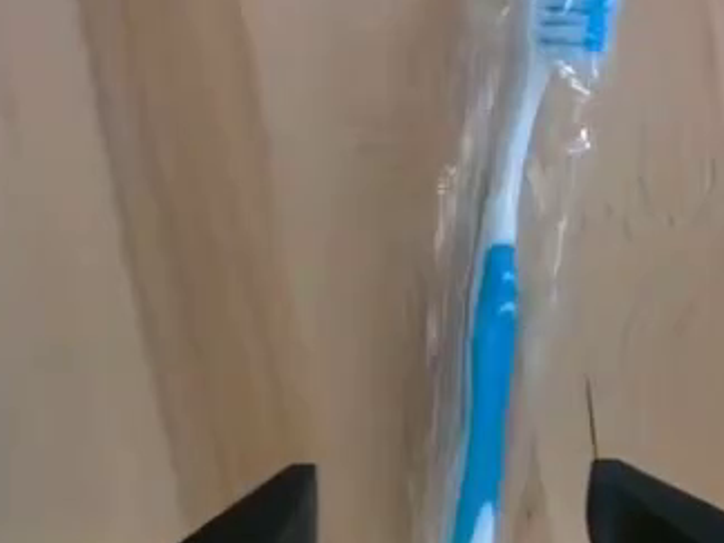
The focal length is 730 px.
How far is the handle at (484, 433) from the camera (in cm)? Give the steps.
Real size ≈ 5.8 cm
Edges: (473, 539), (505, 243)
Size in the image = √((505 − 473)² + (539 − 243)²) = 298 px
Depth = focal length × real size ÷ size in the image = 730 × 5.8 ÷ 298 = 14.2 cm
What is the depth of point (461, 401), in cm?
14.4
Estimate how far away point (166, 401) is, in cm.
14.8
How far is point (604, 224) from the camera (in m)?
0.141
